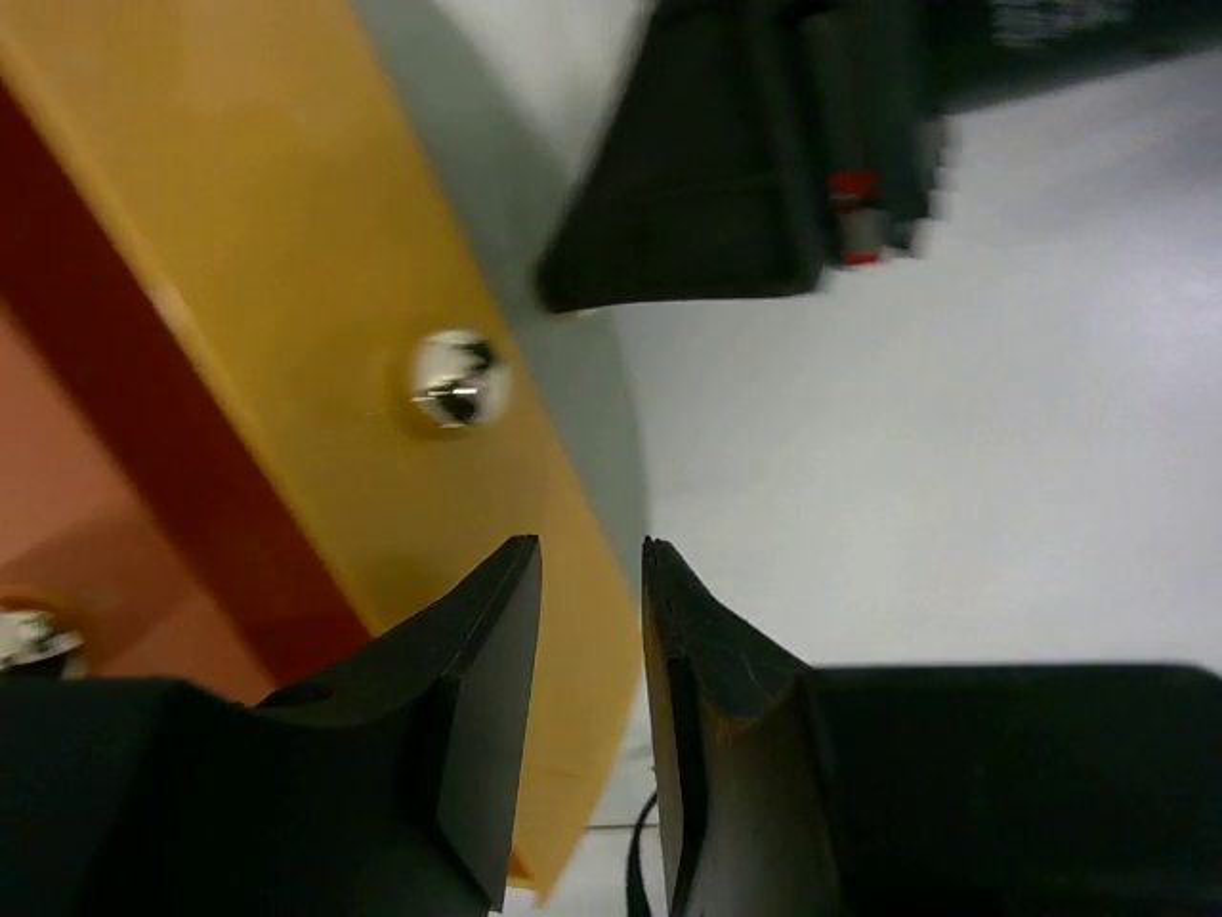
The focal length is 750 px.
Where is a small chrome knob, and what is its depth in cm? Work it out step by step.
Pixel: (461, 377)
Edges: (460, 329), (460, 426)
Size in the image = 426 - 329 = 97 px
Real size: about 2.0 cm
Depth = focal length * real size / size in the image = 750 * 2.0 / 97 = 15.5 cm
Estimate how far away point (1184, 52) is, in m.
0.124
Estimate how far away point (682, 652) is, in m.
0.087
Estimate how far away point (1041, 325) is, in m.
0.240
